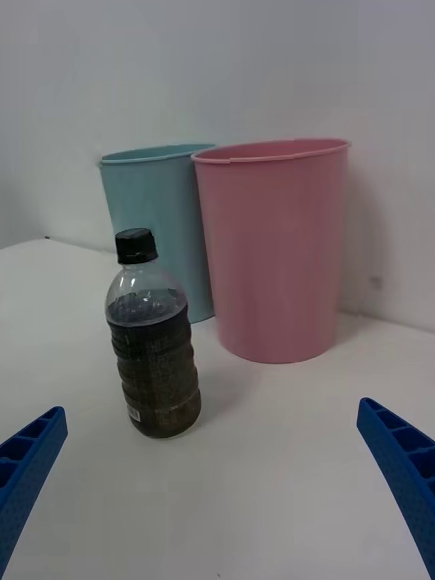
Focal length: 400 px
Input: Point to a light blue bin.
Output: (164, 216)
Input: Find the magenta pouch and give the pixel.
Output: magenta pouch not visible
